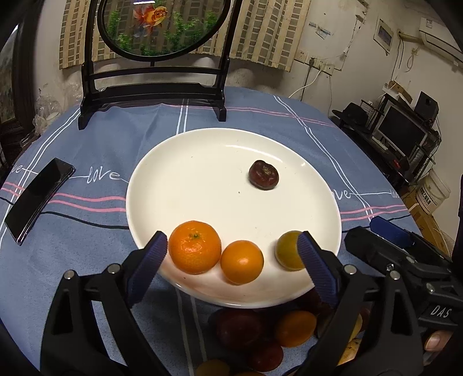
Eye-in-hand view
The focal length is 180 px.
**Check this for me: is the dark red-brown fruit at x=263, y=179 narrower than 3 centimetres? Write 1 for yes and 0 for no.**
0

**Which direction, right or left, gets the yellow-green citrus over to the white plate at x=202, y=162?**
left

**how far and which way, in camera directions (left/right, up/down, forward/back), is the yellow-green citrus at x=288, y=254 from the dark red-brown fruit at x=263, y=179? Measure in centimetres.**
0.9 centimetres right; 6.9 centimetres down; 8.3 centimetres back

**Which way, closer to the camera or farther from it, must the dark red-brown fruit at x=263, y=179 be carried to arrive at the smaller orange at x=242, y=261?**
closer

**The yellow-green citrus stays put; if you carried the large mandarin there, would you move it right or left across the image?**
right

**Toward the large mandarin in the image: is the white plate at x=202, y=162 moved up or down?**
down

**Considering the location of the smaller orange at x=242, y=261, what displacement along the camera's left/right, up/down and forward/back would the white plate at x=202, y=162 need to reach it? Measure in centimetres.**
5.0 centimetres right; 9.2 centimetres down; 12.2 centimetres back

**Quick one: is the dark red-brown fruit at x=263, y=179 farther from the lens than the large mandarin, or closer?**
farther

